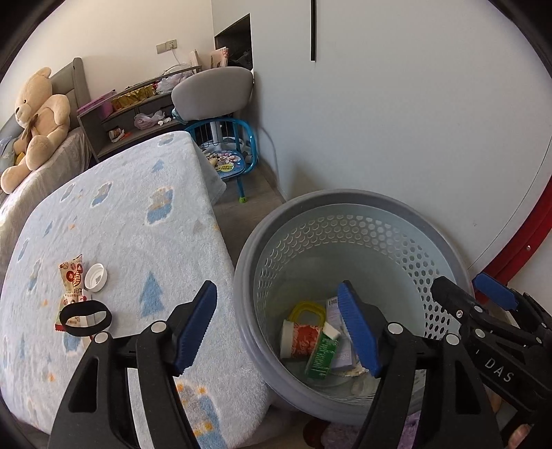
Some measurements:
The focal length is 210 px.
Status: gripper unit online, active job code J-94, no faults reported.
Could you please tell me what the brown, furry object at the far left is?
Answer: It is a teddy bear.
what depth is the surface at (399, 121) at
(Unit: cm) Leave out the unit.
Answer: 27.0
Give me the depth of the spot located at (137, 214). (Unit: cm) Leave out the unit.
Answer: 28.0
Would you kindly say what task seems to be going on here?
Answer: The gripper seems to be moving small items between the bed and the round grey container.
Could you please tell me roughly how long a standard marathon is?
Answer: About 42 kilometres
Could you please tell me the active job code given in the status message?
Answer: J-94
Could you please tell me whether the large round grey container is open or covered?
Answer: Open at the top
